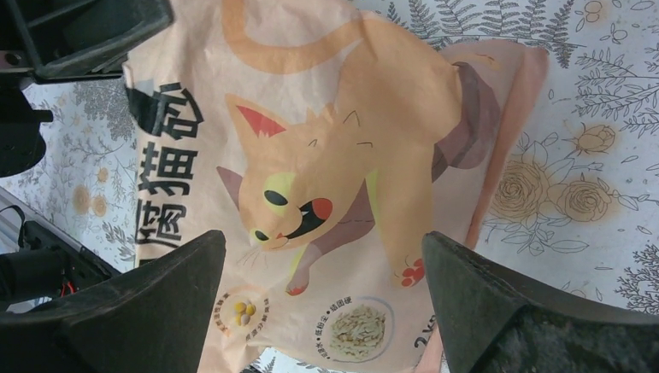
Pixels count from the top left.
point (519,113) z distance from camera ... 240 millimeters.
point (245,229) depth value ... 197 millimeters.
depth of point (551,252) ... 244 millimeters.
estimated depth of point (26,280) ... 435 millimeters.
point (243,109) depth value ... 182 millimeters.
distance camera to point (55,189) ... 505 millimeters.
